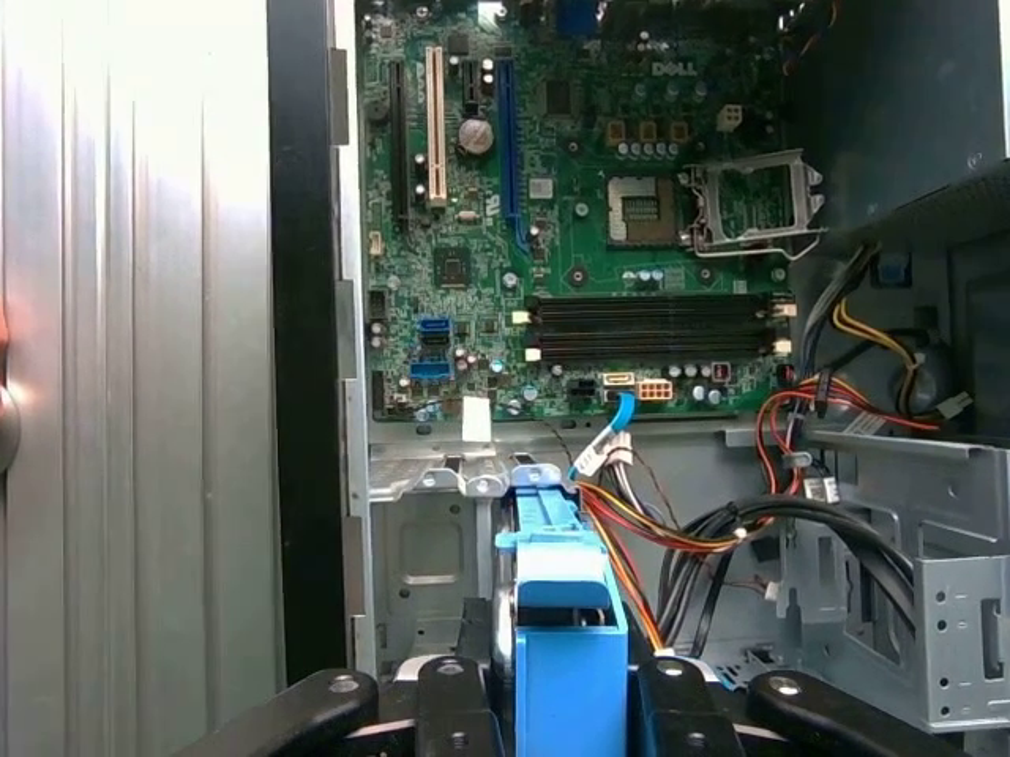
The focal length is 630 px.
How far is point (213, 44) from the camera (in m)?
0.370
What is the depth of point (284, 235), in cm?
19.5
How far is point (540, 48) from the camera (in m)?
0.362
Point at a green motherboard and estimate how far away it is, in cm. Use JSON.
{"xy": [542, 283], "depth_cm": 35.9}
